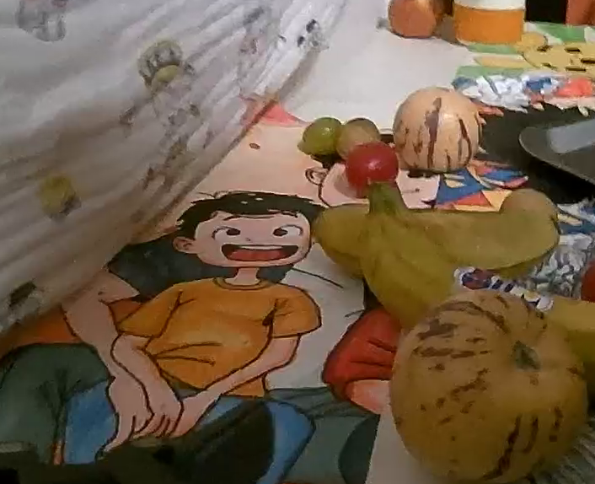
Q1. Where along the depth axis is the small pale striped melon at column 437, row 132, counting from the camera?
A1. 336 millimetres

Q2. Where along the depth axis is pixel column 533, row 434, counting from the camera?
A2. 138 millimetres

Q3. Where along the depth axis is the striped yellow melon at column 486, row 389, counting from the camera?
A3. 141 millimetres

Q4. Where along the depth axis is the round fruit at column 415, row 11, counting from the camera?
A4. 658 millimetres

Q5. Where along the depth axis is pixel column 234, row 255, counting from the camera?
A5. 290 millimetres

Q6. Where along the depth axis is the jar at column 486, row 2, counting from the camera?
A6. 604 millimetres

